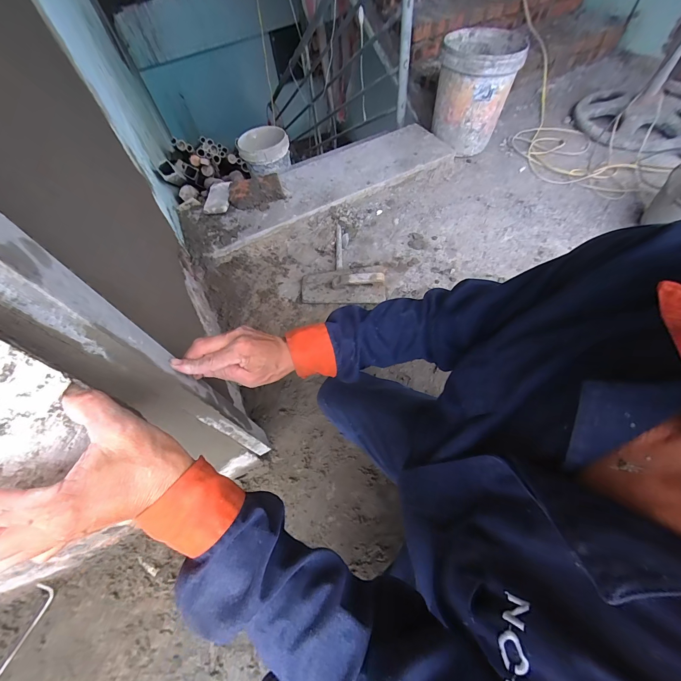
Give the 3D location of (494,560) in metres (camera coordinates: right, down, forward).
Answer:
(0.112, 0.161, 0.229)

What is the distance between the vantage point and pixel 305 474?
0.793 m

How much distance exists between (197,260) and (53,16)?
2.692 ft

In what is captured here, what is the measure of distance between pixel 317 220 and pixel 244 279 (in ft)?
1.194

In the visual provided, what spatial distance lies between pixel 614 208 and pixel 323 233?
106.6cm

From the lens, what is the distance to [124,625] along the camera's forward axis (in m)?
0.663

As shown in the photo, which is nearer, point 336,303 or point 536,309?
point 536,309

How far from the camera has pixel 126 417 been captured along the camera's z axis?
231 millimetres

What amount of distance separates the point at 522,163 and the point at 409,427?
1.309 m

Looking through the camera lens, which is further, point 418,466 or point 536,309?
point 418,466

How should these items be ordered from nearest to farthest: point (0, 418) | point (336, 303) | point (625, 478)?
point (625, 478), point (0, 418), point (336, 303)

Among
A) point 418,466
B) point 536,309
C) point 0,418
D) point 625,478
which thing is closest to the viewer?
point 625,478

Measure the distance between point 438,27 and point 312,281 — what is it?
141.7 centimetres

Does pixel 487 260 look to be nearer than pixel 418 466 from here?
No

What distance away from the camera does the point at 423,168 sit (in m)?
1.294

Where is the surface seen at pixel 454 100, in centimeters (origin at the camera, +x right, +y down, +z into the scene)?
(44.7, -93.9, 122.3)

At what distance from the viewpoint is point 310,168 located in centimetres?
135.7

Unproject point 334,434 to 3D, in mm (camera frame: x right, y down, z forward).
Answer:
(-16, 252, 835)

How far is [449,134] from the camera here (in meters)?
1.280

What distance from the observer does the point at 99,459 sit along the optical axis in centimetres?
21.4

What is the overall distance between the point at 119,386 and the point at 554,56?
2.129m

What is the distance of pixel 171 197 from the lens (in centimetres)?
129.3

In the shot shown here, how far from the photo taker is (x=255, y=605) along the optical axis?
0.743 feet
